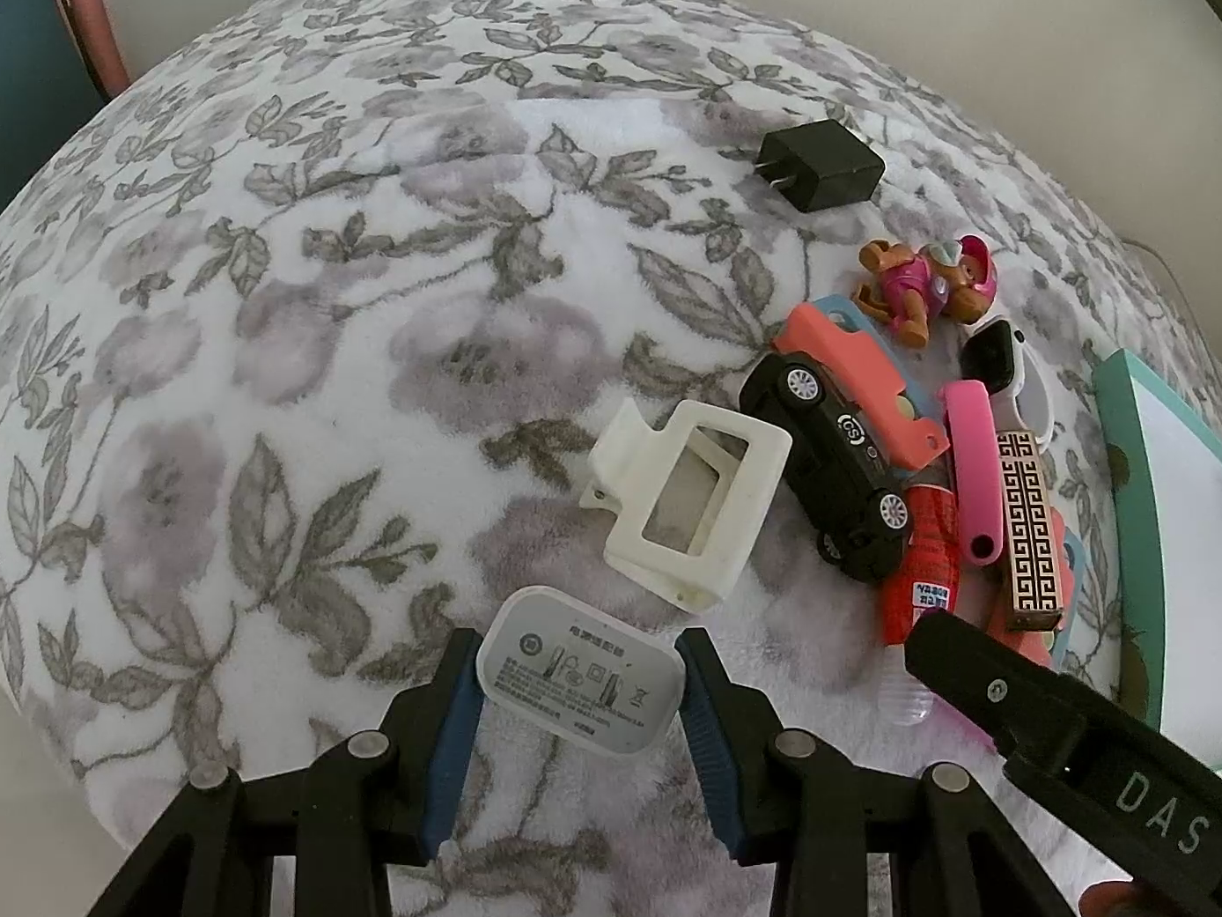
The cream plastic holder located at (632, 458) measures 0.05 m across.
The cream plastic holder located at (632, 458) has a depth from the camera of 0.14 m.
